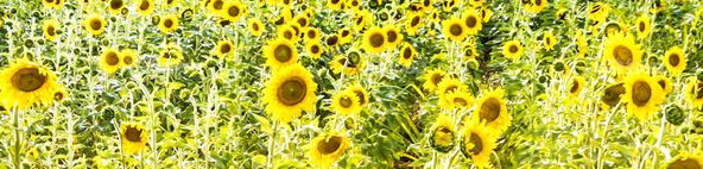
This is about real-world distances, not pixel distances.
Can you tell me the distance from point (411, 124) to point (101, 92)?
2136 millimetres

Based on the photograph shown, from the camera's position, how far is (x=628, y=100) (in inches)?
120

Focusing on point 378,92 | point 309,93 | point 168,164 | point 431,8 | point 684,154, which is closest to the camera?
point 684,154

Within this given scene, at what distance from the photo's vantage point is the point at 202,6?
24.7 ft

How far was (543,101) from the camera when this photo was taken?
4978 millimetres

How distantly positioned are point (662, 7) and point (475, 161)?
17.4ft

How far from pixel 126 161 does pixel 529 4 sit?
4710mm

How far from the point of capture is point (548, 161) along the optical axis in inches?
138

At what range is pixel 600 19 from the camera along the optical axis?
5.38m

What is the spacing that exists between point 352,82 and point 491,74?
7.62 ft

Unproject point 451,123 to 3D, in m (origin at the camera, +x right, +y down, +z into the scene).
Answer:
(0.37, 0.14, 2.83)

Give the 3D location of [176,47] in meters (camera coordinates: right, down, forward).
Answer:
(-1.14, -0.24, 5.00)

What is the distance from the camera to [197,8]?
8295 mm

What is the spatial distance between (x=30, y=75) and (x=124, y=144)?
0.53 metres

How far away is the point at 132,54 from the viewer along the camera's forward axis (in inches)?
187

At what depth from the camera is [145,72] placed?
5993 mm

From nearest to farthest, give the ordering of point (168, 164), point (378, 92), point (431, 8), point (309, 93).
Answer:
point (309, 93)
point (168, 164)
point (378, 92)
point (431, 8)

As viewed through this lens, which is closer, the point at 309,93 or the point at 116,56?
the point at 309,93

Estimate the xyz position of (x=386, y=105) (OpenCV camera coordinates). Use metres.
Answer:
(0.23, 0.14, 4.96)

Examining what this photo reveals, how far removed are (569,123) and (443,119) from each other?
1.80 m

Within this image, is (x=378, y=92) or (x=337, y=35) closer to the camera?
(x=378, y=92)

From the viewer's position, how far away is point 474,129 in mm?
2724
